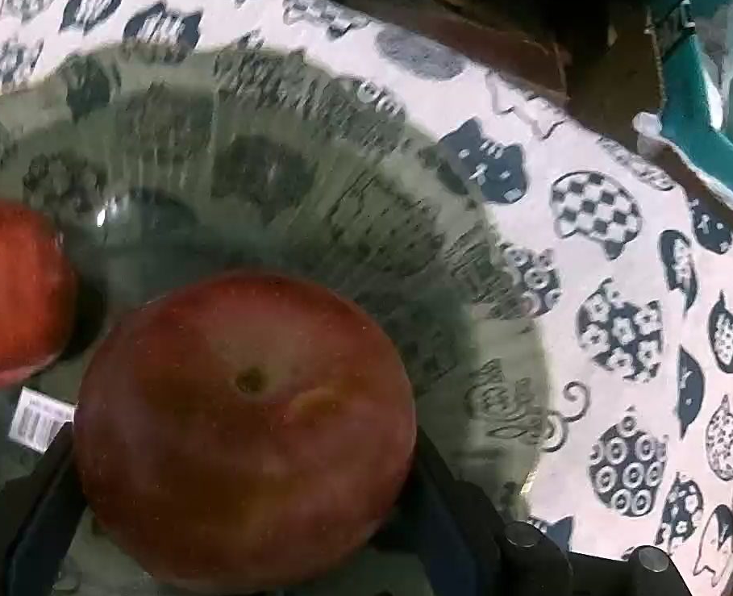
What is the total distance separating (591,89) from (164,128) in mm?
472

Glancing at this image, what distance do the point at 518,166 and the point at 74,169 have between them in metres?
0.189

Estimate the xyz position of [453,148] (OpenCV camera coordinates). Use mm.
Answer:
(38, -60, 198)

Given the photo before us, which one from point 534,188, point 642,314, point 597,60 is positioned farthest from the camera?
point 597,60

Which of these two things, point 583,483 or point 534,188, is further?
point 534,188

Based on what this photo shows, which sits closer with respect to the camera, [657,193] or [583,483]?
[583,483]

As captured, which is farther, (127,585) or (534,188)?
(534,188)

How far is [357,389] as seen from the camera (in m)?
0.093

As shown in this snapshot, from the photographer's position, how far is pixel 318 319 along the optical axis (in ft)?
0.320

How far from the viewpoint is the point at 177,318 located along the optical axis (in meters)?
0.091

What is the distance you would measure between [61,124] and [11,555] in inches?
7.58

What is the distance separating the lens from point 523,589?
65 mm

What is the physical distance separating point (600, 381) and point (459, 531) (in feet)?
0.362

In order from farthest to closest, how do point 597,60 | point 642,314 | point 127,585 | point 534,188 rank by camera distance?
point 597,60, point 534,188, point 642,314, point 127,585

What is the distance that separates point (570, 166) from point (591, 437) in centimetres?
10.9

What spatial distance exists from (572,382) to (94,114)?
8.72 inches

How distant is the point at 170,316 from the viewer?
0.299 ft

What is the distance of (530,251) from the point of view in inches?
7.31

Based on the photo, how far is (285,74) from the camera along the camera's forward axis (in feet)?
0.595

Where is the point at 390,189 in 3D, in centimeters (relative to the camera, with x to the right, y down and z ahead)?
(1.0, -4.1, 18.8)

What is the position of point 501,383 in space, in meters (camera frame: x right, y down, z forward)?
(0.048, 0.029, 0.167)

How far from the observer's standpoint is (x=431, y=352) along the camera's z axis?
17.3cm

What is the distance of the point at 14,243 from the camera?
4.48 inches
